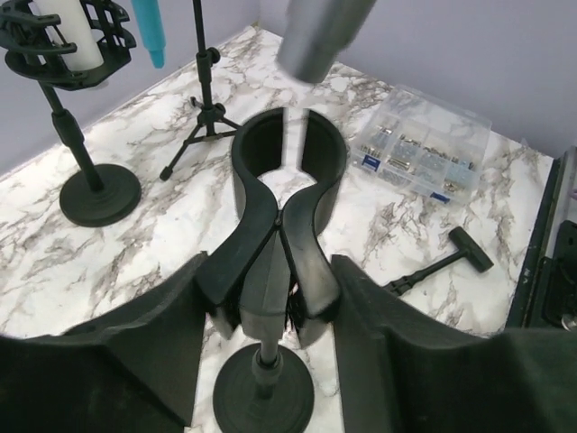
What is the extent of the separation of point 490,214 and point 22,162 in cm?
74.9

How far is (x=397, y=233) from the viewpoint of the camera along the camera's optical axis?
1.742 feet

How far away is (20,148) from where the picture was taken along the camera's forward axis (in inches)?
21.18

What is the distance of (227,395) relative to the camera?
373 millimetres

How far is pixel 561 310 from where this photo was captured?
469 millimetres

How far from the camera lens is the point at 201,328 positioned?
119 millimetres

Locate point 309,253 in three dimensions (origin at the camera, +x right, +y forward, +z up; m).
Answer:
(0.006, 0.118, -0.011)

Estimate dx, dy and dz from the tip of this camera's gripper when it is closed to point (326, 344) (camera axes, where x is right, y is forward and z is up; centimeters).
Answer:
(5.0, 27.7, -13.0)

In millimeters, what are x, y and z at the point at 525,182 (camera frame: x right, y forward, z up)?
(415, 620, 68)

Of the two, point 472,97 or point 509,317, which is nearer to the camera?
point 509,317

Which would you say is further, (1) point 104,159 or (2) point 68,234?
(1) point 104,159

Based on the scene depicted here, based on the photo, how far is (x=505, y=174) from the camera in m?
0.627

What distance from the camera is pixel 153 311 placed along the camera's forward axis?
8.7cm

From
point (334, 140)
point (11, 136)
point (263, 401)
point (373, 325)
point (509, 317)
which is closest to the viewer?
point (373, 325)

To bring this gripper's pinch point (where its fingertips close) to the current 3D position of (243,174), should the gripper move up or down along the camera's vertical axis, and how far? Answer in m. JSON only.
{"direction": "up", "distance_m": 0.037}

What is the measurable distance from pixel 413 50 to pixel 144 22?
515mm

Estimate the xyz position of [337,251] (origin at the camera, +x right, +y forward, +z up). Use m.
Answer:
(0.066, 0.503, -0.043)

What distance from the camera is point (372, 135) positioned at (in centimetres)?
61.0

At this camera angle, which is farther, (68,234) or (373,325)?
(68,234)

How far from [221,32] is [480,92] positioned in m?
0.565

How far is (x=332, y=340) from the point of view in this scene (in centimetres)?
42.9

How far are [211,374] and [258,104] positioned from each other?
48.7 cm

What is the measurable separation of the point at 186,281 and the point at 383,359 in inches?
2.53

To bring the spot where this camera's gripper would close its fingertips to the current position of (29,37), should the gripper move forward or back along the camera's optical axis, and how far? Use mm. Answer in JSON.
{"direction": "forward", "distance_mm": 121}

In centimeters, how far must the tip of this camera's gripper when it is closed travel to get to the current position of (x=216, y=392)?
29.0

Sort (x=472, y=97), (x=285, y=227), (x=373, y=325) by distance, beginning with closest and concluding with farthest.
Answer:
(x=373, y=325)
(x=285, y=227)
(x=472, y=97)

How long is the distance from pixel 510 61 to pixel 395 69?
0.216 meters
